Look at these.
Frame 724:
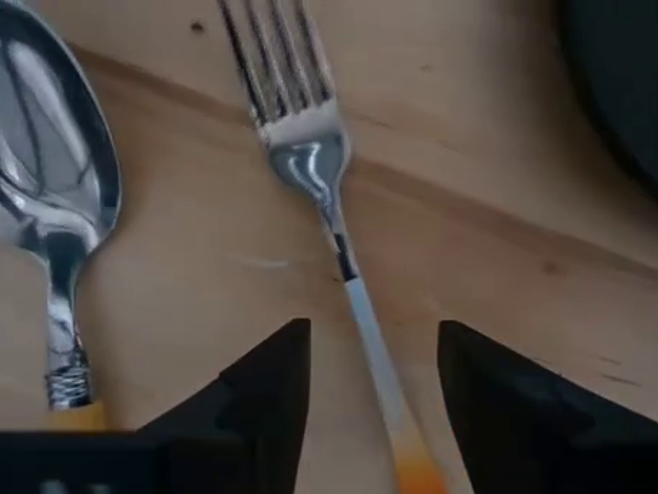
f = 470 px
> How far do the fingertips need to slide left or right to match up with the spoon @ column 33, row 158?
Approximately 8.2 centimeters to the left.
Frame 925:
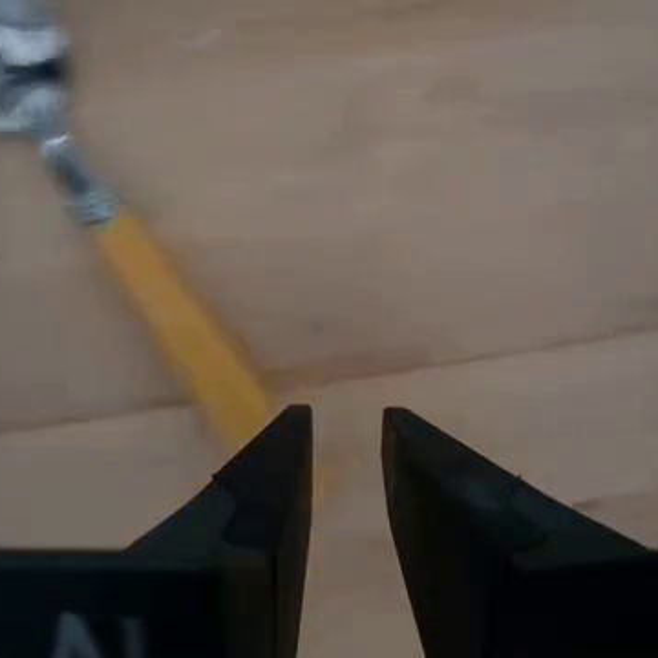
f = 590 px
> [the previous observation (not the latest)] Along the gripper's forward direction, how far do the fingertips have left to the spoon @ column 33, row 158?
1.4 centimeters.
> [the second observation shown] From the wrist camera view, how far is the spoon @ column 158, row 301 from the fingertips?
It measures 8.2 centimeters.
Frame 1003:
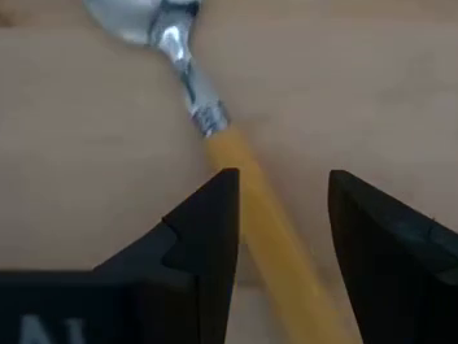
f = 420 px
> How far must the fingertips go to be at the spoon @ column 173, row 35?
approx 7.2 centimeters
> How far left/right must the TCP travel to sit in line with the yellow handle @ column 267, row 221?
Should be 0.5 centimeters to the left.
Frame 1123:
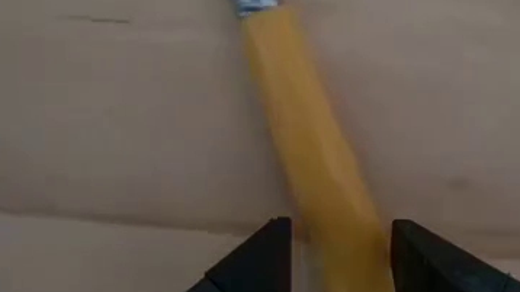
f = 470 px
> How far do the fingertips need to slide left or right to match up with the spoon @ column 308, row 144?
About 0.9 centimeters to the left, I think.
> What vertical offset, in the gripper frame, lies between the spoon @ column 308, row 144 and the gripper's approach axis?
Shift 2.1 centimeters up to line up.
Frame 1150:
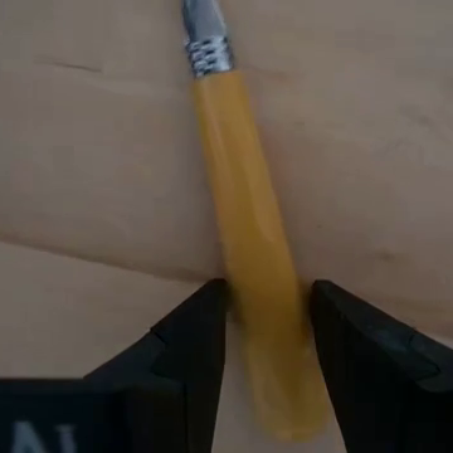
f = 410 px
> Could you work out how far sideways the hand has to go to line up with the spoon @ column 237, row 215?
About 1.0 centimeters to the left.
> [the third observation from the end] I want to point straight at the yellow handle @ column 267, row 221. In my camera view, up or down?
Down, in the camera frame.
